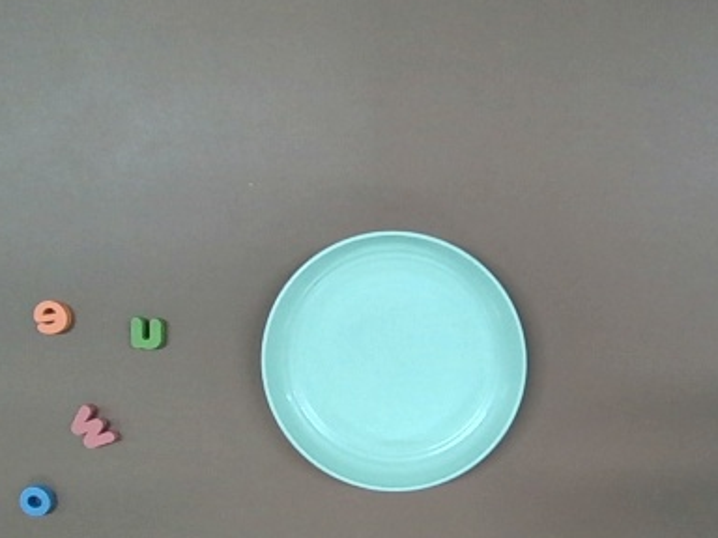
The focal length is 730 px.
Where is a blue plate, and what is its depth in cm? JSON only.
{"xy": [393, 339], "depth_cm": 56.1}
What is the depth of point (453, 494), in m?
0.588
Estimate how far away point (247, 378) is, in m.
0.570
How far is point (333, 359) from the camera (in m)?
0.562
